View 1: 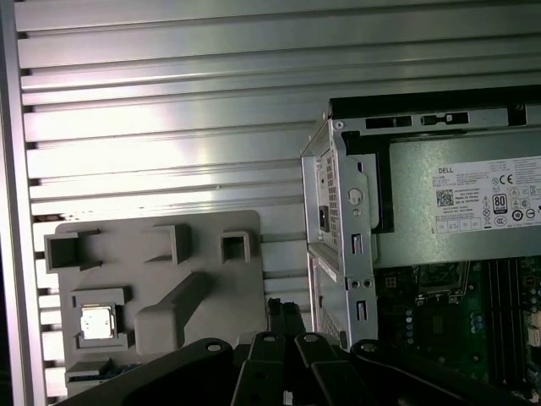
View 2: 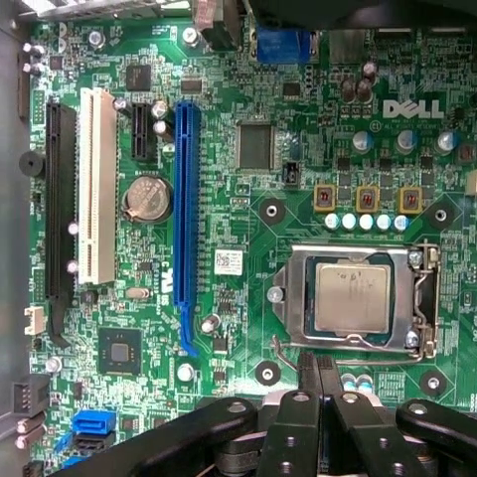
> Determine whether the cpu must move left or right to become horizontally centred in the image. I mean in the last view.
Left
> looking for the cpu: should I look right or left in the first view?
Left
